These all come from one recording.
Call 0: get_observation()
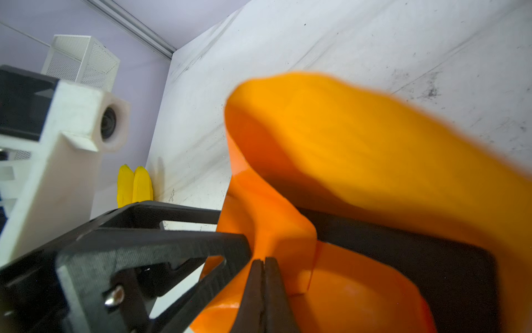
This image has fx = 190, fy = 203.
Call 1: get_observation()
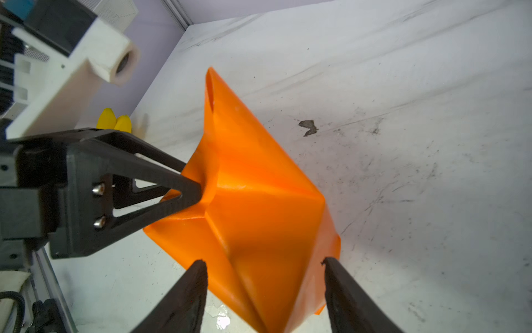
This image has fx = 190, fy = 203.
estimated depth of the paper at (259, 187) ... 12 centimetres
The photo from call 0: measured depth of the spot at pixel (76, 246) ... 8 centimetres
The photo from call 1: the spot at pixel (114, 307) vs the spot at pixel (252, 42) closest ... The spot at pixel (114, 307)
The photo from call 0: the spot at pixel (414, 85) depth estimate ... 19 centimetres
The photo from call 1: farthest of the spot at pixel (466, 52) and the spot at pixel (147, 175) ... The spot at pixel (466, 52)
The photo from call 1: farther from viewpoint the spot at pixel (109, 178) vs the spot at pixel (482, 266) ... The spot at pixel (482, 266)
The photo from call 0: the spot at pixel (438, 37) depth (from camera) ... 18 centimetres
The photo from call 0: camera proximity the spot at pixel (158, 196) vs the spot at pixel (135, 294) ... The spot at pixel (135, 294)
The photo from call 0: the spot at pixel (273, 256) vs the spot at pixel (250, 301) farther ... The spot at pixel (273, 256)
